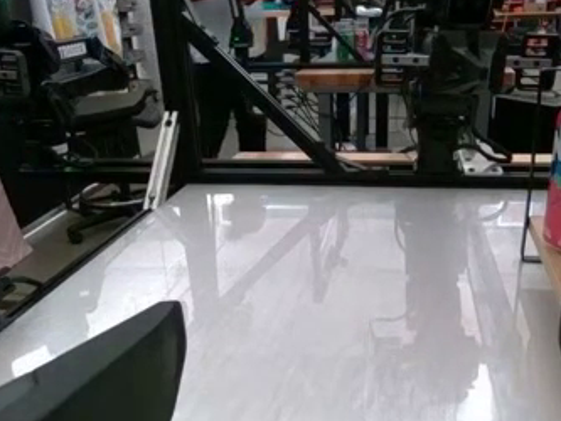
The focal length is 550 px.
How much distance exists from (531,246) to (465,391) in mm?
258

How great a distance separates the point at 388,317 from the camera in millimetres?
438

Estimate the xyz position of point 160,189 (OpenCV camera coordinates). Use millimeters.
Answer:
(-156, -27, 740)

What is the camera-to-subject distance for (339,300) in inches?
18.53

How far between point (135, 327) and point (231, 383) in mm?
302

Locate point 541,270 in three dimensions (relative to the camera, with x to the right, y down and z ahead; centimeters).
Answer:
(24.5, 5.6, 49.4)

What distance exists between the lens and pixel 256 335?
16.87 inches

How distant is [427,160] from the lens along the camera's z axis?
74.0cm

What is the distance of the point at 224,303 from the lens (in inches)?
18.86

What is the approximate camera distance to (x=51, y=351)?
0.429 metres

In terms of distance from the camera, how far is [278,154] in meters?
0.867

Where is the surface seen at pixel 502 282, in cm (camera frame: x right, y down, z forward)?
(20.2, 6.5, 47.8)

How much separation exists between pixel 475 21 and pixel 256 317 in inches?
14.27

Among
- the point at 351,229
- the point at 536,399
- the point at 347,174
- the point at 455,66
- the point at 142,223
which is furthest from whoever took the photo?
the point at 347,174

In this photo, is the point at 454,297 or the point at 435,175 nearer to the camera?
the point at 454,297

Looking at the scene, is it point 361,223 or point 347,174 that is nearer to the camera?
point 361,223

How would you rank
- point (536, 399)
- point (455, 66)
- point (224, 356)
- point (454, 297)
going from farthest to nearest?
point (455, 66)
point (454, 297)
point (224, 356)
point (536, 399)

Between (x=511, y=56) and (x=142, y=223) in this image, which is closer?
(x=511, y=56)

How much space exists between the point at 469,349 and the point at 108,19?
119.29 inches

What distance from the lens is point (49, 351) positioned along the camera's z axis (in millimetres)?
429

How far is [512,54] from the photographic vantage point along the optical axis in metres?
0.544

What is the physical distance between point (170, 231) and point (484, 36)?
0.397 m

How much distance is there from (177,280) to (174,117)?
305 millimetres
